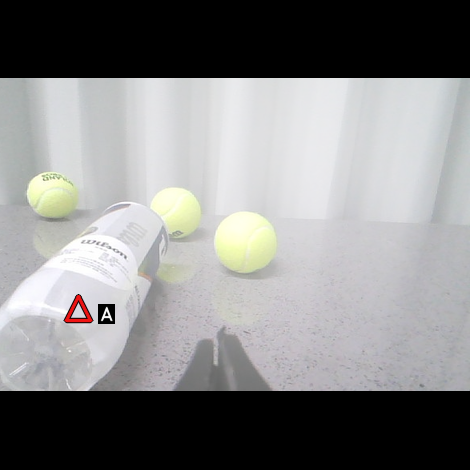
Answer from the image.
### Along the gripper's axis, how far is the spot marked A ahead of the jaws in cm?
9.7 centimeters

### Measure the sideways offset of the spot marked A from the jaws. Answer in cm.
Left 7.7 centimeters

